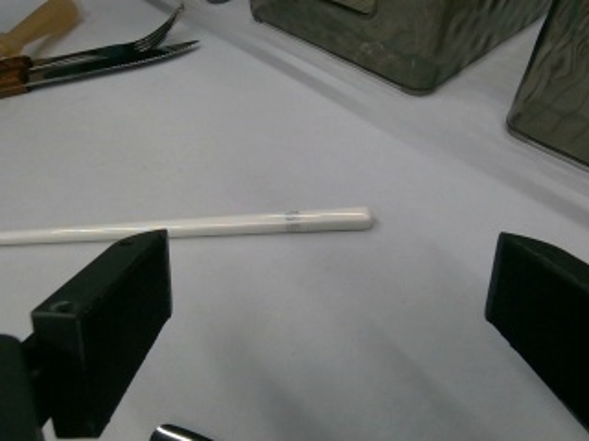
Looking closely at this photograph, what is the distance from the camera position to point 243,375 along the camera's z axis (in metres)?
0.126

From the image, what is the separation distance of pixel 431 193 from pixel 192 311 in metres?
0.106

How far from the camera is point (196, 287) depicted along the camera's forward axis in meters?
0.147

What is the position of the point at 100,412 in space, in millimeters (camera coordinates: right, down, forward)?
(-30, 30, 62)

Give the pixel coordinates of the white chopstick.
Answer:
(138, 226)

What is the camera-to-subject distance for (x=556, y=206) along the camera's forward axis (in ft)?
0.519

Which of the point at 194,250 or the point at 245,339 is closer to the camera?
the point at 245,339

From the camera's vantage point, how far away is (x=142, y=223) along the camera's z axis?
6.65 inches

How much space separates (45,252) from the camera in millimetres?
163

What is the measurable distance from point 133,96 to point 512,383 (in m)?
0.229

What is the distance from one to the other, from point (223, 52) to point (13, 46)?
132 millimetres

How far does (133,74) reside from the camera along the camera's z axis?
0.247 metres

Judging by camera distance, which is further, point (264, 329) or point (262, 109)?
point (262, 109)

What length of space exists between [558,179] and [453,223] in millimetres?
52

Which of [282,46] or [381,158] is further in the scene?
[282,46]

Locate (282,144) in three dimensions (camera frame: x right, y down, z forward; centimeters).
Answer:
(-0.6, -3.7, 19.5)

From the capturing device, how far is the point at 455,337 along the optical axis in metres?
0.128

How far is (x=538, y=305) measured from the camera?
7.9 cm
